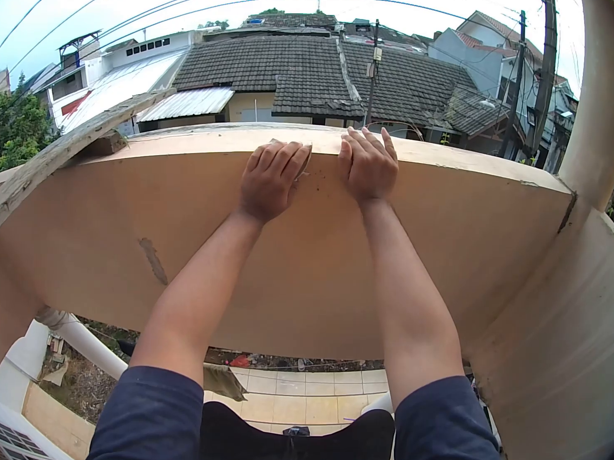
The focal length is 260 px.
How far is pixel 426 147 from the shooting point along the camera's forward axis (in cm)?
50.3

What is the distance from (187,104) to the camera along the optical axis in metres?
8.09

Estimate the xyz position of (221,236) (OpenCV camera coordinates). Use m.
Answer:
(-0.127, 0.010, 0.362)

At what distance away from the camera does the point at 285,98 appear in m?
8.44

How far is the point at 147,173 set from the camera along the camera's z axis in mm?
443

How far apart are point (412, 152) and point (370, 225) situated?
0.652 feet

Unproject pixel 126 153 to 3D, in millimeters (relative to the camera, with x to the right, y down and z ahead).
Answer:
(-386, -163, 428)

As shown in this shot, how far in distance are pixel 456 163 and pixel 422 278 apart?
30.1cm

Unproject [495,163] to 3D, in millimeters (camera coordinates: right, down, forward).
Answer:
(466, -160, 482)

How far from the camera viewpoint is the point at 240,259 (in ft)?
1.22

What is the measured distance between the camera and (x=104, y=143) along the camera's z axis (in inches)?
16.47

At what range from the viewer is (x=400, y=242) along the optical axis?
353mm

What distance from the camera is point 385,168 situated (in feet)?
1.33

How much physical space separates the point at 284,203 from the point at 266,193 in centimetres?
3.8

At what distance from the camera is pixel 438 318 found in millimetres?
258
